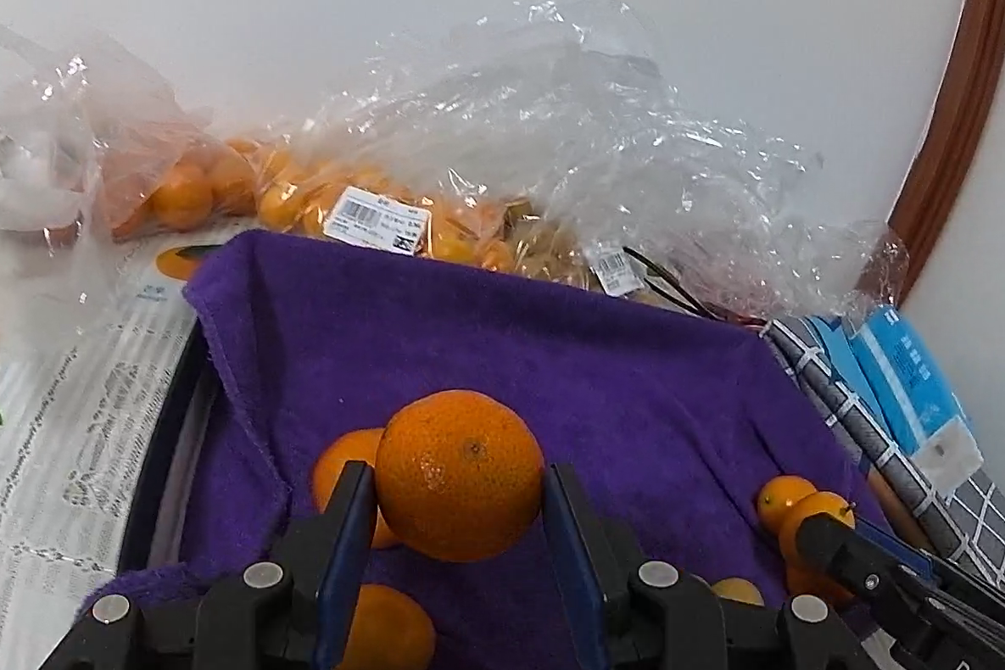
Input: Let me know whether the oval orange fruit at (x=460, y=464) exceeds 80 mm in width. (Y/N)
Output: N
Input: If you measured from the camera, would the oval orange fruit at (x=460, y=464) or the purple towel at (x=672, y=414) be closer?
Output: the oval orange fruit
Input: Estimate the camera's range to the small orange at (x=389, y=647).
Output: 113 mm
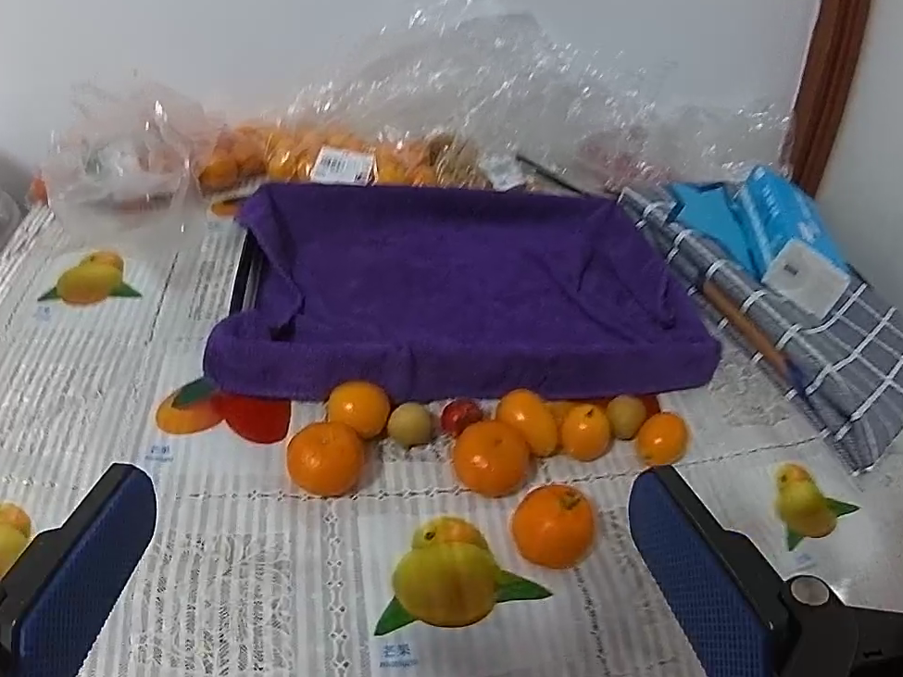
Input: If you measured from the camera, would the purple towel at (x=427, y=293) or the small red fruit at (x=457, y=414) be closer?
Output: the small red fruit
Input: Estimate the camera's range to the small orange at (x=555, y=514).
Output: 252 mm
